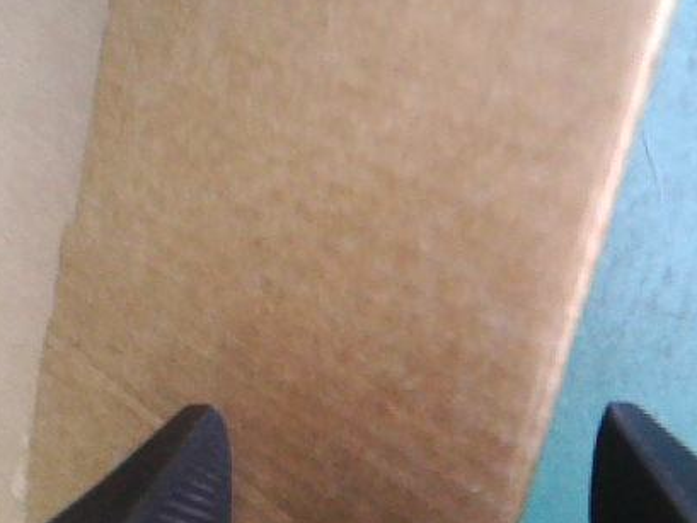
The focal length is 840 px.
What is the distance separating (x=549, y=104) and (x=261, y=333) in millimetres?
57

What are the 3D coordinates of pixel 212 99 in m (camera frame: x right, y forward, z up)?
(-0.021, 0.132, 0.025)

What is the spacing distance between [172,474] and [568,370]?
0.139 meters

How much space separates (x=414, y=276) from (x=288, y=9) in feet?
0.140

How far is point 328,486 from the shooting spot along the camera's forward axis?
12.1 cm

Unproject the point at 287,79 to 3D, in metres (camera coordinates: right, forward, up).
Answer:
(-0.009, 0.120, 0.026)

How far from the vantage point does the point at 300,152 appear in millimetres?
119

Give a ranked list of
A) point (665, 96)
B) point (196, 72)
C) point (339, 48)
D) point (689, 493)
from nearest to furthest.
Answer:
point (689, 493)
point (339, 48)
point (196, 72)
point (665, 96)

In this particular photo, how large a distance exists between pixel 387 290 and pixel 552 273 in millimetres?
24

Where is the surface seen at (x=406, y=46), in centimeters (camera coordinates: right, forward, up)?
(0.7, 10.6, 2.7)

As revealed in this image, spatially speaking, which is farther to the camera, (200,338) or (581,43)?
(200,338)

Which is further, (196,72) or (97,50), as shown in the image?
(97,50)

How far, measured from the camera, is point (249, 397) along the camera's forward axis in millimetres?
131

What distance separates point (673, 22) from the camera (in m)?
0.196

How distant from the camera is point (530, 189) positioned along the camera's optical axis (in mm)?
97

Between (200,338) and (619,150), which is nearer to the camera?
(619,150)

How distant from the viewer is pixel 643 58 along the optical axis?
0.290 ft

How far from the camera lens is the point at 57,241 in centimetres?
21.2

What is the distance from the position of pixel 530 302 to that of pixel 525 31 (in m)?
0.032

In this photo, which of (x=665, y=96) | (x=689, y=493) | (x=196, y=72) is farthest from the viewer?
(x=665, y=96)

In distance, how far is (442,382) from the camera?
107mm

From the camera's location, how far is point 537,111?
96 mm
